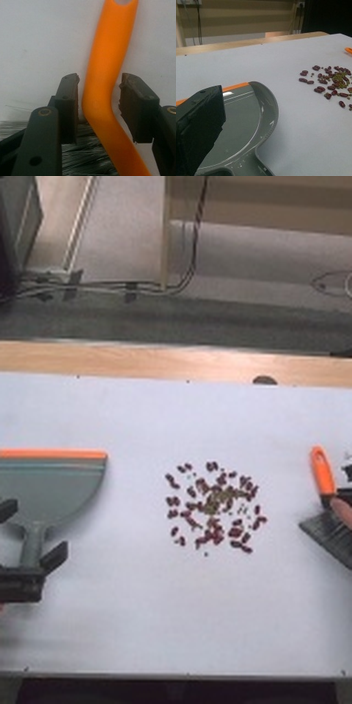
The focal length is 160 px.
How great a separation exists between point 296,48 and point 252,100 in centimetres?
27.8

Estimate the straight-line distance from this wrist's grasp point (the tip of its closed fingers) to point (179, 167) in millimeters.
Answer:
78

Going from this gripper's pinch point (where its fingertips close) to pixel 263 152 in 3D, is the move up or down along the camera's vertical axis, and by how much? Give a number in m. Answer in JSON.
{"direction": "down", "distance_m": 0.072}

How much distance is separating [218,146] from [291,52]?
1.086 ft

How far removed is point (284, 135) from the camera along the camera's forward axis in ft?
0.67

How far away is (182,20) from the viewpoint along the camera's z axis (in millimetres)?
1368

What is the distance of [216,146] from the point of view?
0.18 metres

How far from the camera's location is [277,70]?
1.141 feet

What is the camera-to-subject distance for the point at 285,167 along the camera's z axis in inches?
6.65

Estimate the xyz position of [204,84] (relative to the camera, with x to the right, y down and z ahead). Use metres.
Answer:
(-0.102, -0.007, 0.294)

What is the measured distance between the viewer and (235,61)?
0.38m

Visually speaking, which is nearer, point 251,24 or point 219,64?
point 219,64

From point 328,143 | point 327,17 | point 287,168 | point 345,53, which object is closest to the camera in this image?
point 287,168

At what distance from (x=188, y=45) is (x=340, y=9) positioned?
1.27 m

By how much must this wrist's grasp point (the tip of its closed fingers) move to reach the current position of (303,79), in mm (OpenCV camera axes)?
(56, -19, 208)

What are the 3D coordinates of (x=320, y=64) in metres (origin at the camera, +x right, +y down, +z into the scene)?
(0.145, -0.061, 0.390)

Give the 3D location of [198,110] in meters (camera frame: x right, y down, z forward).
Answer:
(-0.027, 0.009, 0.070)

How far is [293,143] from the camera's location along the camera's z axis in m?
0.19

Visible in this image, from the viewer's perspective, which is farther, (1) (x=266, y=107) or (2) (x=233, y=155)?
(1) (x=266, y=107)

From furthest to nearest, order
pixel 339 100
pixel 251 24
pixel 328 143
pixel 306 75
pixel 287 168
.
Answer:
1. pixel 251 24
2. pixel 306 75
3. pixel 339 100
4. pixel 328 143
5. pixel 287 168

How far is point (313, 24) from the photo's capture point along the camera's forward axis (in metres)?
1.35

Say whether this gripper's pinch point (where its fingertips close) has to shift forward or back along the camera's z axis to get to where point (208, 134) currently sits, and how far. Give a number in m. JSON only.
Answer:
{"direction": "back", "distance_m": 0.032}

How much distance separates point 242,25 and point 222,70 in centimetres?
133.7

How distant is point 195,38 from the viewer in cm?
146.6

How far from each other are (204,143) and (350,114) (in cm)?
23.5

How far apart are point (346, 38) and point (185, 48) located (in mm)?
576

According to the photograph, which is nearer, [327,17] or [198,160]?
[198,160]
